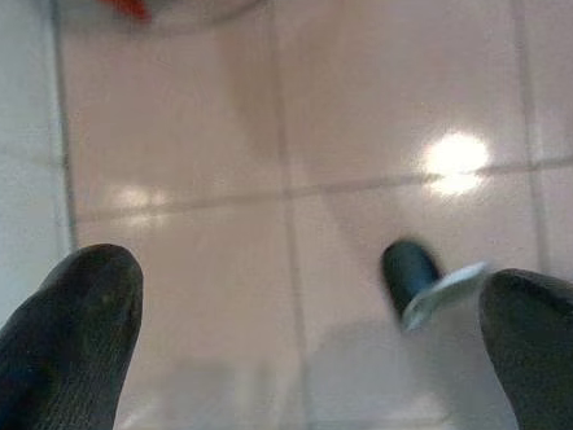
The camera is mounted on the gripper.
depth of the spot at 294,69 approximately 64.9cm
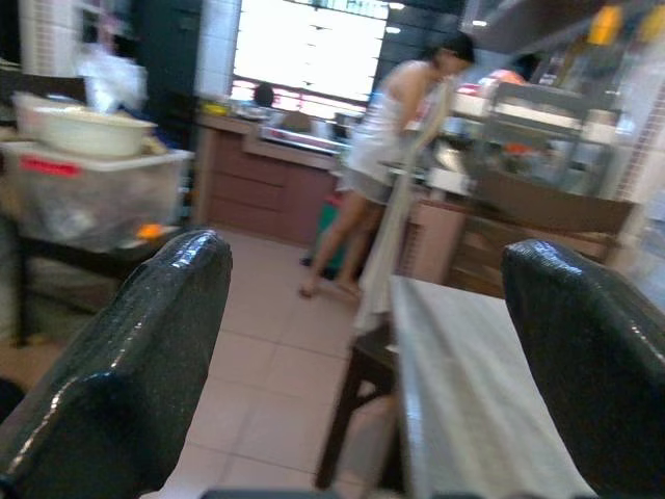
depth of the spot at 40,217 approximately 106.7cm
